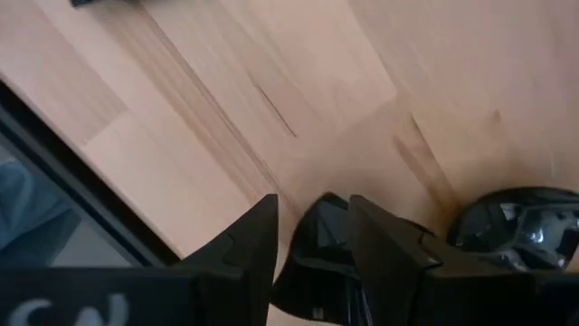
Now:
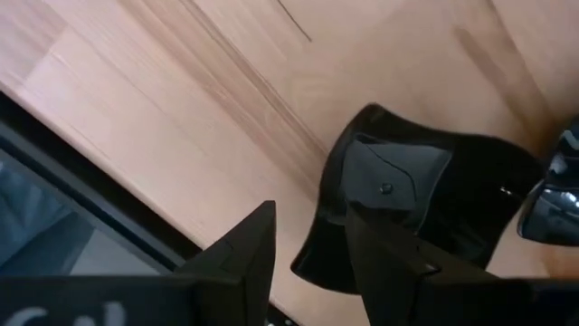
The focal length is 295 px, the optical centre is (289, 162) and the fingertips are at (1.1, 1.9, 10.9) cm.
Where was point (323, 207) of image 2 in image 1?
[295, 249]
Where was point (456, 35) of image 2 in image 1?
[394, 142]
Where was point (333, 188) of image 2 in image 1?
[305, 235]
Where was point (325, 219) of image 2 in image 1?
[294, 260]
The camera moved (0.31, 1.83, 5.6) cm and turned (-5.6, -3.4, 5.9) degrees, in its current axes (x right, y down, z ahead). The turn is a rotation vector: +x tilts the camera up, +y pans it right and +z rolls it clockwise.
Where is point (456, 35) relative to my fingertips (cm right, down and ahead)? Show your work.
Same point in image 1: (394, 142)
Lens distortion: small
Without the rotation = (394, 142) rotated by (5.6, 3.4, -5.9) degrees = (411, 100)
Shift in y = 100 − 35 = 65 px
Pixels from centre = 100 − 162 = -62 px
Depth = (focal length × move down − pixels from centre × move ahead) ÷ shift = (295 × 1.83 − (-62) × 5.6) ÷ 65 = (539.85 − (-347.2)) ÷ 65 = 887.05 ÷ 65 = 13.6 cm
Right of the camera = (x − centre x) × depth ÷ focal length = (456 − 289) × 13.6 ÷ 295 = 7.7 cm
Down from the camera = (y − centre y) × depth ÷ focal length = (35 − 162) × 13.6 ÷ 295 = -5.9 cm
Offset = (right, down, depth) − fingertips = (7.7, -5.9, 13.6) − (1.1, 1.9, 10.9) = (6.6, -7.8, 2.7) cm
Between the fingers? no
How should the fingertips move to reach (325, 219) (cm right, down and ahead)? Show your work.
Same point in image 1: (294, 260)
Lens distortion: small
Without the rotation = (294, 260) rotated by (5.6, 3.4, -5.9) degrees = (320, 227)
Shift in y = 227 − 219 = 8 px, too small to triangulate
Estimated depth ≈ 13.6 cm
Right of the camera = (x − centre x) × depth ÷ focal length = (325 − 289) × 13.6 ÷ 295 = 1.7 cm
Down from the camera = (y − centre y) × depth ÷ focal length = (219 − 162) × 13.6 ÷ 295 = 2.6 cm
Offset = (right, down, depth) − fingertips = (1.7, 2.6, 13.6) − (1.1, 1.9, 10.9) = (0.6, 0.7, 2.7) cm
Between the fingers? no
